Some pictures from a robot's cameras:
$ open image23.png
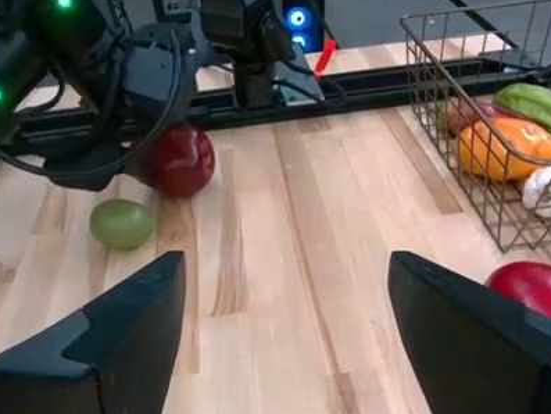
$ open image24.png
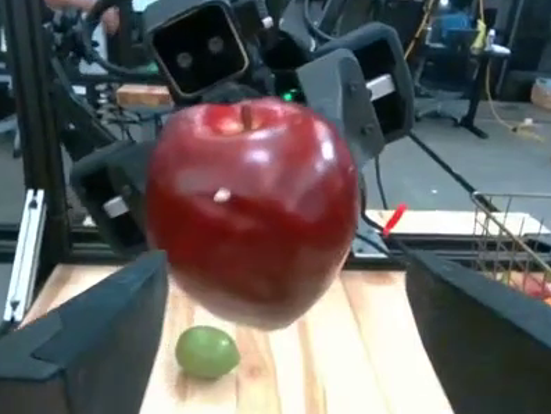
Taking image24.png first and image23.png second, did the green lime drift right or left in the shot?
Left
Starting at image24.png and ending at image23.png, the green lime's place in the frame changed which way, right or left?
Left
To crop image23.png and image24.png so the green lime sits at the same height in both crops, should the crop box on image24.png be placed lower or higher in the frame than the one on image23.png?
Lower
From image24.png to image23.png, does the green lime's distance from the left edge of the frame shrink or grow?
Shrink
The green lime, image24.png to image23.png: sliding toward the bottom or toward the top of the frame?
Toward the top
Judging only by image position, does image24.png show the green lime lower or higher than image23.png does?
Lower
